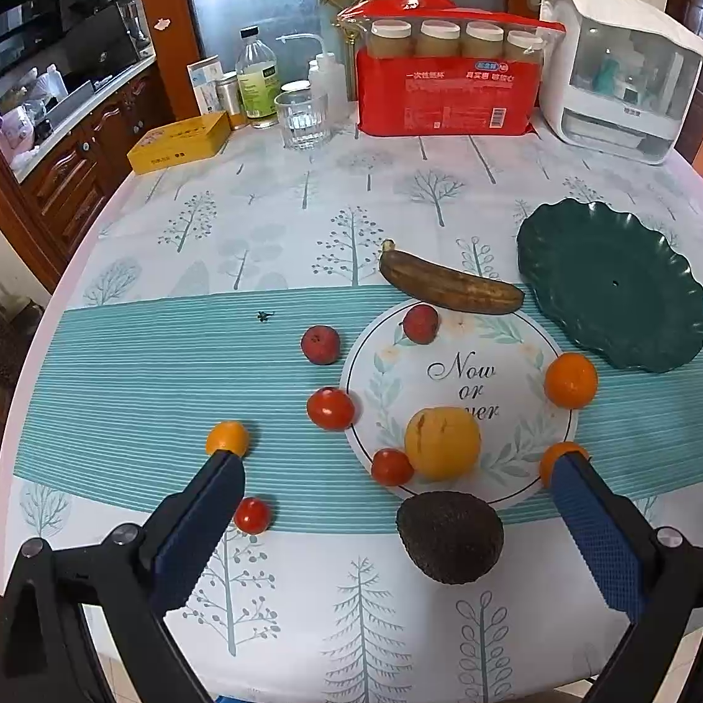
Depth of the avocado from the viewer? 0.203 meters
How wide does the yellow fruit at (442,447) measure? 0.052 meters
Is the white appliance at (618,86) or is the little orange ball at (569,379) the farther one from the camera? the white appliance
